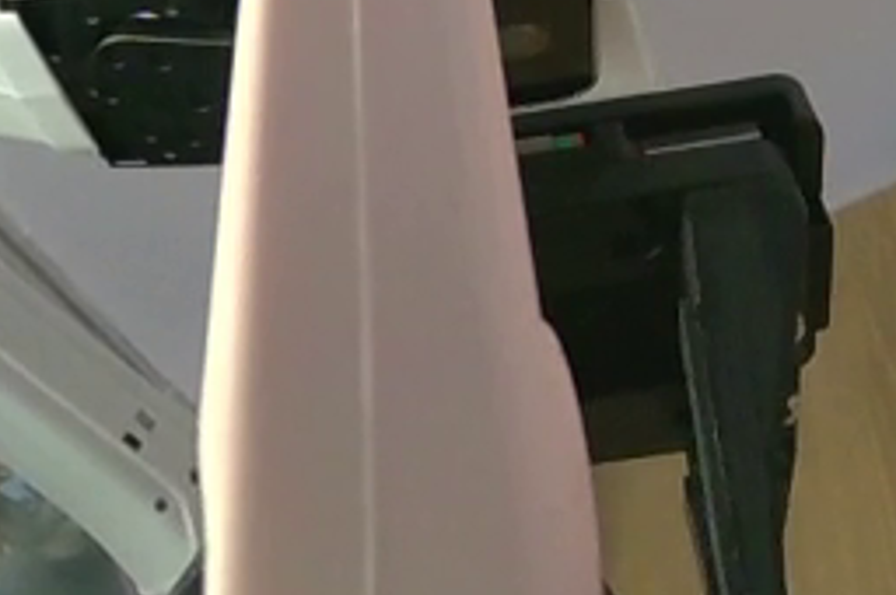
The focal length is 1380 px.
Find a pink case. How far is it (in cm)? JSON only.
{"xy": [400, 558], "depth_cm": 5.6}
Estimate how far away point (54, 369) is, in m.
0.53
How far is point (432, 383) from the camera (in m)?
0.06
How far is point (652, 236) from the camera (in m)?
0.23
